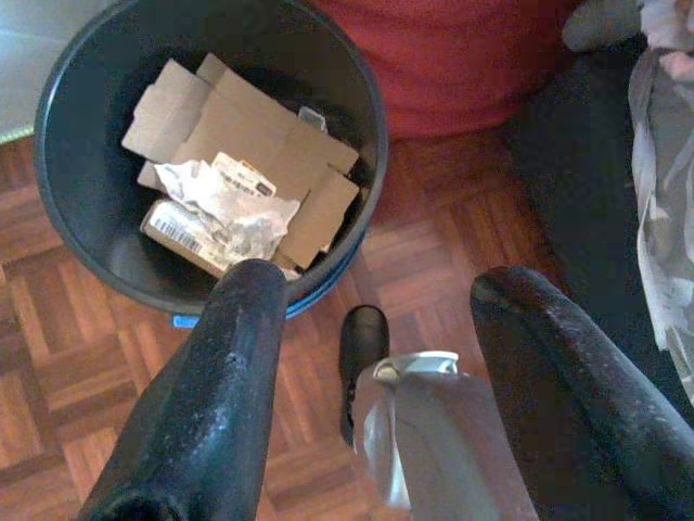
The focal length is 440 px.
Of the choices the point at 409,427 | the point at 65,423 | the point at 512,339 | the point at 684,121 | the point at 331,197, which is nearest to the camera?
the point at 512,339

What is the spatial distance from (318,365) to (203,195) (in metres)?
0.295

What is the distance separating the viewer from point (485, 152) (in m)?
0.684

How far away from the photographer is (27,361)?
0.644 meters

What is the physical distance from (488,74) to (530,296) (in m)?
0.544

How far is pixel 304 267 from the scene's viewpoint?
484mm

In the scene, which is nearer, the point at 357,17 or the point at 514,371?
the point at 514,371

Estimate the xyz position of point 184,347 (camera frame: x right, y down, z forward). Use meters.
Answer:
(-0.025, 0.014, 0.068)

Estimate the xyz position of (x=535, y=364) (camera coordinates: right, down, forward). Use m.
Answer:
(0.032, 0.018, 0.074)

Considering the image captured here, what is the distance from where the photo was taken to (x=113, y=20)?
377mm

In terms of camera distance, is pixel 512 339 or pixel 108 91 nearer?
pixel 512 339

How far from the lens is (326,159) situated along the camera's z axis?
51.7 centimetres

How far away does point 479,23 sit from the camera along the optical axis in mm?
457

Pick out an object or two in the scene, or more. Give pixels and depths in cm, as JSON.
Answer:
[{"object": "parquet floor", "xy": [65, 357], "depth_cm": 64.6}, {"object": "black bin", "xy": [207, 163], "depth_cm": 51.4}]

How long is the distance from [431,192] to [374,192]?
29.3 cm

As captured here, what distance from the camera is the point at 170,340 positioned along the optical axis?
65.1 cm

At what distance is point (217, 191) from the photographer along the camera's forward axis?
512 millimetres

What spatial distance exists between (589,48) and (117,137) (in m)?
0.524
